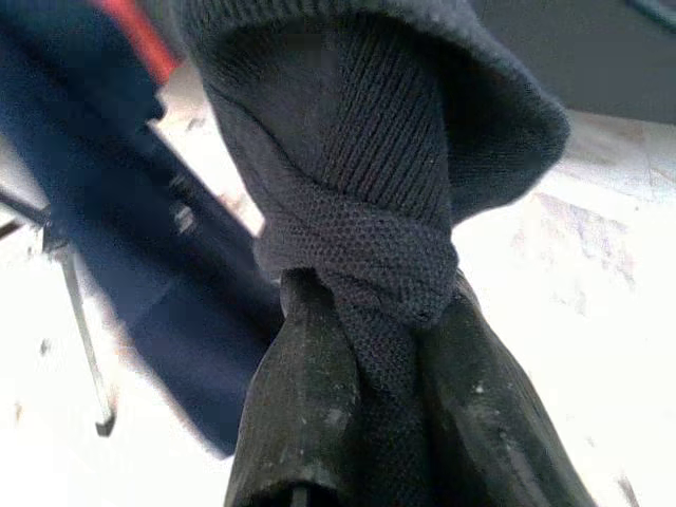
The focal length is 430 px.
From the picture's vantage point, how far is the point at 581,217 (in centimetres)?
95.1

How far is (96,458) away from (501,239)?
2.914 ft

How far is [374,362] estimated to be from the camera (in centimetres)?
6.0

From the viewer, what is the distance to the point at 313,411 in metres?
0.053

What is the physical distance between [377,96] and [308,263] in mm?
26

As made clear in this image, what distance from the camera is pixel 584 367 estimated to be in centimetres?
79.2

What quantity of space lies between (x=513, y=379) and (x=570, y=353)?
870 millimetres

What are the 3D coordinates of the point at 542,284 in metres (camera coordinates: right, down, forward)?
(0.409, 0.063, 0.875)

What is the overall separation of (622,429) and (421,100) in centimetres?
88.9

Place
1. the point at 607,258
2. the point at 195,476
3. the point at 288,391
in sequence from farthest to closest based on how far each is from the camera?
1. the point at 607,258
2. the point at 195,476
3. the point at 288,391

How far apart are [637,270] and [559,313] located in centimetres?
20.5

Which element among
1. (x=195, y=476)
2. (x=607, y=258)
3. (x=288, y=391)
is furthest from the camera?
(x=607, y=258)

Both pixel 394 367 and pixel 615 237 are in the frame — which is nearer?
pixel 394 367

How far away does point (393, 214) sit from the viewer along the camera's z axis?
0.060 metres

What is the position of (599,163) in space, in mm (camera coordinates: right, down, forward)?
(616, -219, 1022)

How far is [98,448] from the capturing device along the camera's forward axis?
753 millimetres

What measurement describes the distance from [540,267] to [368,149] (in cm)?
92.9

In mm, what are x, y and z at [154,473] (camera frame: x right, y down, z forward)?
(-322, 377, 729)

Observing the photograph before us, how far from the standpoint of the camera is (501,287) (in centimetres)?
87.4

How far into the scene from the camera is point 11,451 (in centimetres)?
75.7

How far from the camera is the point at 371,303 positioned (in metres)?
0.061

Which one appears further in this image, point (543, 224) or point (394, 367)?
point (543, 224)

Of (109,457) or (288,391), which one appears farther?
(109,457)
